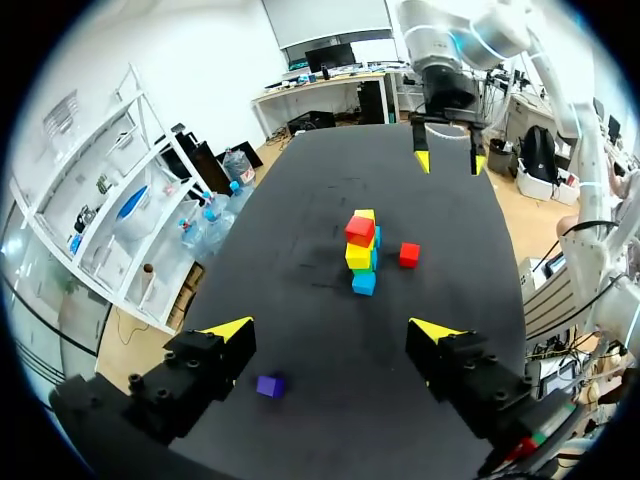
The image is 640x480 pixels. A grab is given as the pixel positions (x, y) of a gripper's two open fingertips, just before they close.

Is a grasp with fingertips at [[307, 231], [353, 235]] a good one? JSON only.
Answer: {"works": false, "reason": "finger_hits_object"}

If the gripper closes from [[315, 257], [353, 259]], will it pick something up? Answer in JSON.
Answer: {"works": false, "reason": "slips"}

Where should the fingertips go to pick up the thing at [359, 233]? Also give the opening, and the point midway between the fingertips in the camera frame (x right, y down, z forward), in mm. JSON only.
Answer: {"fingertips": [[341, 246], [379, 246]], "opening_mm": 55, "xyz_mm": [43, 4, 293]}

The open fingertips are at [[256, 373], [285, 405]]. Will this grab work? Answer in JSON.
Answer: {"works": true}

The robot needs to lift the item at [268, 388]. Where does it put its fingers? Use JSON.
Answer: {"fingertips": [[259, 393], [288, 378]]}

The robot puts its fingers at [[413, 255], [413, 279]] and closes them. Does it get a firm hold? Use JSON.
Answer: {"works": false, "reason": "finger_hits_object"}

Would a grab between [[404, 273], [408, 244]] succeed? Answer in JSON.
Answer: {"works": true}

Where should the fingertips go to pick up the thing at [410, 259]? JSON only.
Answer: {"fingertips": [[404, 277], [411, 241]]}

